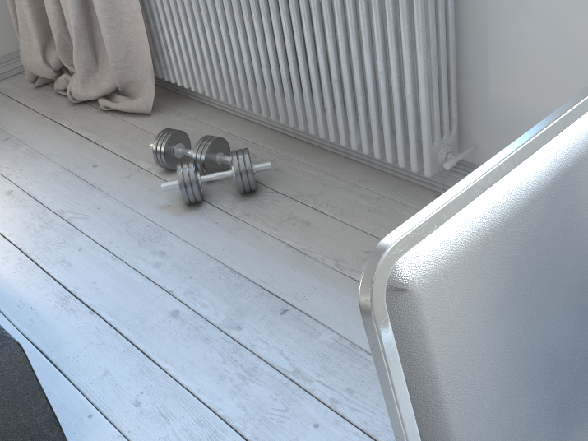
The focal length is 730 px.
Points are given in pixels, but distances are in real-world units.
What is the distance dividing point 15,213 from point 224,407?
3.71 ft

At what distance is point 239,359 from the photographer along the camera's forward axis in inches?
62.8

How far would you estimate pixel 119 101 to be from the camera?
108 inches

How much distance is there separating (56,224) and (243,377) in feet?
3.03

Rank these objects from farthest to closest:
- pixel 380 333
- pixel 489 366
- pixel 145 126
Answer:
pixel 145 126 → pixel 489 366 → pixel 380 333

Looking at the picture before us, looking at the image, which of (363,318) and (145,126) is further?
(145,126)

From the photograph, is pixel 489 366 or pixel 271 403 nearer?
pixel 489 366

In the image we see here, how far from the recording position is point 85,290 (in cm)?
188

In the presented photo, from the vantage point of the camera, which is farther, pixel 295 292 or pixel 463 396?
pixel 295 292

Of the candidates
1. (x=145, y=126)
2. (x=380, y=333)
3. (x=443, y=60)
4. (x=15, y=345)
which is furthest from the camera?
(x=145, y=126)

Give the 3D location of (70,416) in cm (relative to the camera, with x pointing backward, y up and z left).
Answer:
(-153, -41, 46)

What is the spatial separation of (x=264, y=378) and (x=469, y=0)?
981 millimetres

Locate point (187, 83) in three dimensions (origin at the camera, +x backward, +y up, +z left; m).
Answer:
(-2.58, 0.49, 0.38)

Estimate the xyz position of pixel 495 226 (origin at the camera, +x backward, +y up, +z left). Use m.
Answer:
(-0.60, -0.01, -0.17)

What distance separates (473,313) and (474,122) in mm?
1347

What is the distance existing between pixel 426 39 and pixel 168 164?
3.11ft

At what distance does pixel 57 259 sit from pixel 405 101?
1037 mm

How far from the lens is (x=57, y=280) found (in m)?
1.94

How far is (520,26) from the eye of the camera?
1621mm

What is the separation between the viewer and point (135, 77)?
2.70 metres

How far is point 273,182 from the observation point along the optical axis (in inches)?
86.0

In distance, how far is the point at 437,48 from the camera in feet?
5.69

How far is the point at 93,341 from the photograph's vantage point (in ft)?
5.63
